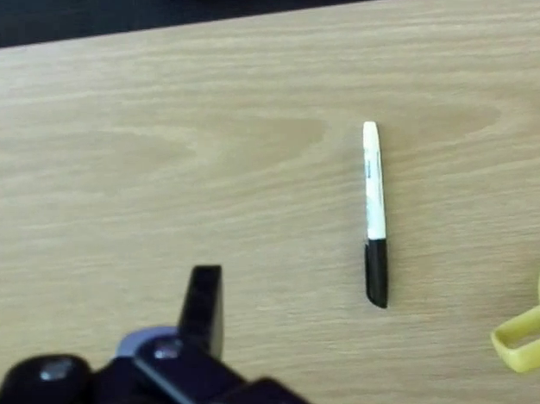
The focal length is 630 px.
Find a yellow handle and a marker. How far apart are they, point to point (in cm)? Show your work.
Yellow handle: pixel (527, 357), depth: about 39.5 cm
Marker: pixel (373, 177), depth: about 46.6 cm
Offset in the image plane: about 14.4 cm
Depth offset = 46.6 - 39.5 = 7.1 cm
Total distance = sqrt(offset in the image plane^2 + depth offset^2) = sqrt(14.4^2 + 7.1^2) = 16.1 cm
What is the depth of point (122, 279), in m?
0.500
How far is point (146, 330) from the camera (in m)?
0.473
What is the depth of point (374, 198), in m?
0.468
